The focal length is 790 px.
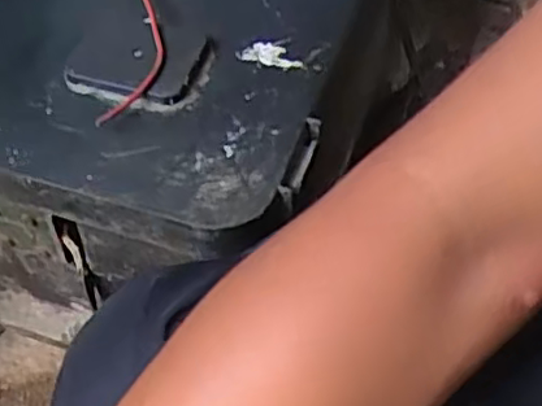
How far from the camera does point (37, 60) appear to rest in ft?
1.461

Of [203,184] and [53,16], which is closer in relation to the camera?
[203,184]

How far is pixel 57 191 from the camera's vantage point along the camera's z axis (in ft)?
1.320

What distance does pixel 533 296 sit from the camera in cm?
26.5

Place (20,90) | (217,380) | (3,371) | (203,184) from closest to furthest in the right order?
1. (217,380)
2. (203,184)
3. (20,90)
4. (3,371)

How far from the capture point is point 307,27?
46.2cm

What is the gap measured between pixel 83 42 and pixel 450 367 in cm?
28.3

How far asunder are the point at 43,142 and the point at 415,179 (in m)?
0.230

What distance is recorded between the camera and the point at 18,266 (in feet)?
1.779

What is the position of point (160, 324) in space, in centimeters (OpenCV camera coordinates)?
(-4.6, 5.0, 32.2)

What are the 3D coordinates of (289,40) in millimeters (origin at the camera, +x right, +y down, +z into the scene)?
(10, -90, 456)

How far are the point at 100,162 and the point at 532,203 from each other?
23.2 cm

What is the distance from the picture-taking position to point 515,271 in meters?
0.258

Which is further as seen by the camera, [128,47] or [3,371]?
[3,371]

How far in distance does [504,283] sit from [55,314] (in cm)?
39.6

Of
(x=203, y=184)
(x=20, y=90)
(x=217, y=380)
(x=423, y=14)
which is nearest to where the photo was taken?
(x=217, y=380)

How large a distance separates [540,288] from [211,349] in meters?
0.110

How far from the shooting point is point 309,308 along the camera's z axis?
10.15 inches

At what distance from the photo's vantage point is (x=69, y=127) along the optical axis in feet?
1.385

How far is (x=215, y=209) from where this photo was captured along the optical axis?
15.34 inches

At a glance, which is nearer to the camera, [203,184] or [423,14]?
[203,184]

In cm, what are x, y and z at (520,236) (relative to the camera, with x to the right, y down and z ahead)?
(7.8, 1.1, 25.2)
